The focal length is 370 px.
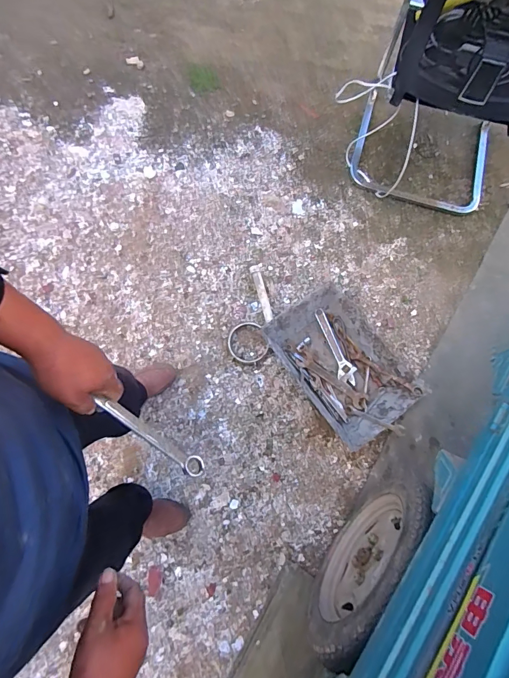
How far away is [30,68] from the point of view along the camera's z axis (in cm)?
160.0

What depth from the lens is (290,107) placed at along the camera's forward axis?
1.497m

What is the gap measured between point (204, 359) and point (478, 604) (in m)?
0.947

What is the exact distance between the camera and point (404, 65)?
3.512ft

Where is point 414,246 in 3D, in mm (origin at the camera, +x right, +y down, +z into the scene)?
(614, -357, 1378)

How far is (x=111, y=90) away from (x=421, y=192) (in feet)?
4.517

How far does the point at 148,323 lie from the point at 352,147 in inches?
42.04

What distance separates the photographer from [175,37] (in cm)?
166.4

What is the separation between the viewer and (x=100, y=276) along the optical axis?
135.9 centimetres

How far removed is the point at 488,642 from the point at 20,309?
2.146 ft

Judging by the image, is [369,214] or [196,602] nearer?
[196,602]

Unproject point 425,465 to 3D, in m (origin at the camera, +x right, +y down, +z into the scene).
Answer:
(0.547, 0.402, 1.185)

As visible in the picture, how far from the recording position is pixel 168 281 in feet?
4.441

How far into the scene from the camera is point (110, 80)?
1.591 metres

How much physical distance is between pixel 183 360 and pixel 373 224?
883 millimetres

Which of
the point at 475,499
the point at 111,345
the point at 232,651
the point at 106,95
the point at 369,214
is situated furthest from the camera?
the point at 106,95

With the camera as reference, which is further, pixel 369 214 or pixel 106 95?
pixel 106 95

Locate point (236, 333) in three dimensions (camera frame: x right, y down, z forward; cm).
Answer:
(-6.1, -2.3, 128.9)

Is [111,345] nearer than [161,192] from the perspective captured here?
Yes

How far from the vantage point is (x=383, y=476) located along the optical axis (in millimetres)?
1167

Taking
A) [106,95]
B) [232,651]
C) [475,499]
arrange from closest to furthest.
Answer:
[475,499]
[232,651]
[106,95]

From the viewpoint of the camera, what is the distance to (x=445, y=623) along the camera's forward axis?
0.539 m

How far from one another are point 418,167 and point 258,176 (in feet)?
2.139
